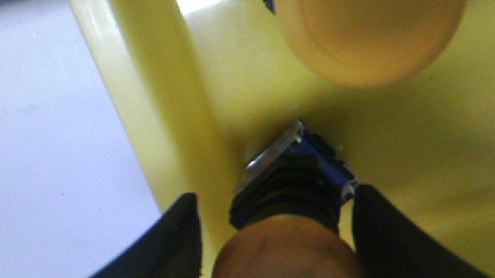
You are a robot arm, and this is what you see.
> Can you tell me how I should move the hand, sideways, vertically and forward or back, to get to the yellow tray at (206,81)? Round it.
0.03 meters to the left, 0.02 meters up, 0.06 meters forward
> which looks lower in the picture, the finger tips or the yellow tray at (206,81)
the finger tips
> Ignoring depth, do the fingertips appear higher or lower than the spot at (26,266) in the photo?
higher
